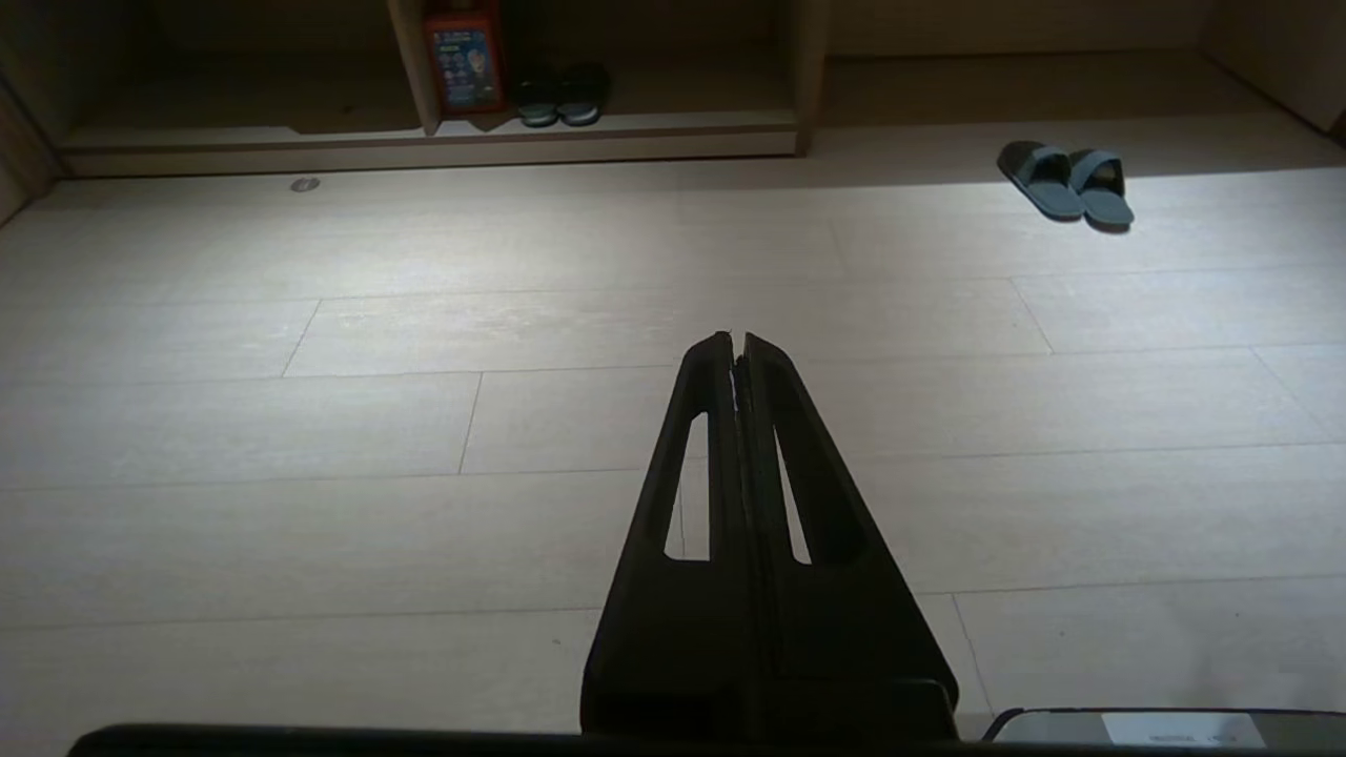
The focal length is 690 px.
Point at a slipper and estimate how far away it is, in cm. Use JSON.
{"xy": [1035, 164], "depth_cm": 137.8}
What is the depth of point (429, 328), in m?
1.134
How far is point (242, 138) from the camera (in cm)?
146.7
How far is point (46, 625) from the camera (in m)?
0.782
